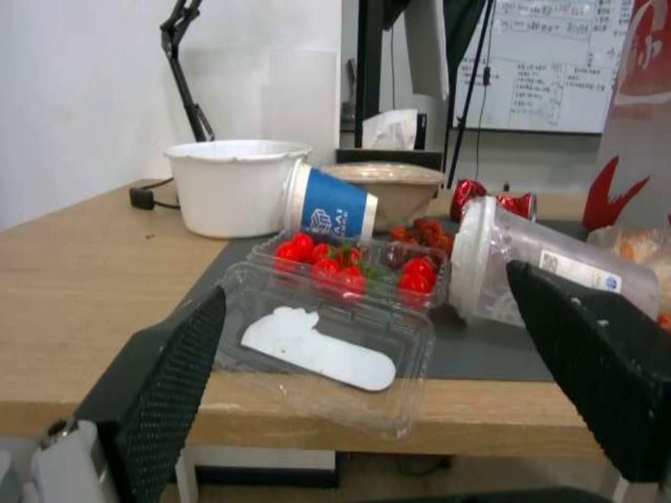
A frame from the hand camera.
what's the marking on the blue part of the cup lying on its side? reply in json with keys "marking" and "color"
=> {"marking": "logo with lettering", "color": "white"}
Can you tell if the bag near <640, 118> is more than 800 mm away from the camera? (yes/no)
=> No.
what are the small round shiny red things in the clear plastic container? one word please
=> tomatoes
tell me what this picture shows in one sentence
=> a gripper reaches toward a wooden table cluttered with cherry tomatoes in a clear container, tipped-over cups, bowls and other food packaging, with a whiteboard in the background.
